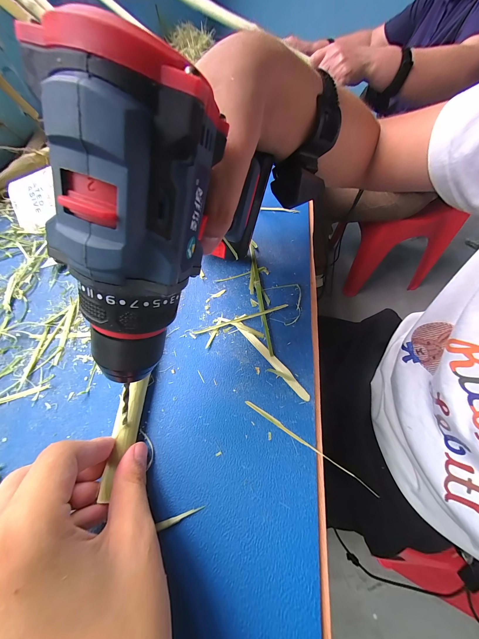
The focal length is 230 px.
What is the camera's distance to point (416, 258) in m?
1.328

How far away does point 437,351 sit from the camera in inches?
11.63

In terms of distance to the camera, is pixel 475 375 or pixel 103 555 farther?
pixel 475 375

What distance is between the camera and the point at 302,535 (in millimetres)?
149

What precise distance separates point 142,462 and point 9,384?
0.159 m

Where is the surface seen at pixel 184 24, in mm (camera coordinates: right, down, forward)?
(-232, -1249, 974)

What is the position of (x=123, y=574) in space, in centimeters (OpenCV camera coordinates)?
(-5.1, 11.1, 10.0)

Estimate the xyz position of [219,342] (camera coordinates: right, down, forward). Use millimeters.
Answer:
(-20, 23, 228)

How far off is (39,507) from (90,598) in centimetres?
4.0

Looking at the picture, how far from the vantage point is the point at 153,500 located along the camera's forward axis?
16.1 centimetres

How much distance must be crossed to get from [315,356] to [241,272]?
0.130 metres

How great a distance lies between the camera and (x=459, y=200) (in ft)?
0.818

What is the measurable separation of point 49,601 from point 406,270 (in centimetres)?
168.5

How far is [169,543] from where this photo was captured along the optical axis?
0.485 feet

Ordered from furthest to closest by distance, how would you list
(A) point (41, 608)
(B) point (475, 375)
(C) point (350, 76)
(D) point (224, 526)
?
(C) point (350, 76)
(B) point (475, 375)
(D) point (224, 526)
(A) point (41, 608)

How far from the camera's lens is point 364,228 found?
3.274ft

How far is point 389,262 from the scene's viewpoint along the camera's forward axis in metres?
1.369

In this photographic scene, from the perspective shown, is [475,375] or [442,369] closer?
[475,375]

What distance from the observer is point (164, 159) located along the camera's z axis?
77 millimetres

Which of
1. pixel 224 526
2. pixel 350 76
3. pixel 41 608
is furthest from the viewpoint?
pixel 350 76

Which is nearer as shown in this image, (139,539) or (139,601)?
(139,601)

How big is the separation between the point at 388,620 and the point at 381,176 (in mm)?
1103

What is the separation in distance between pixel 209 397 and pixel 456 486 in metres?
0.275
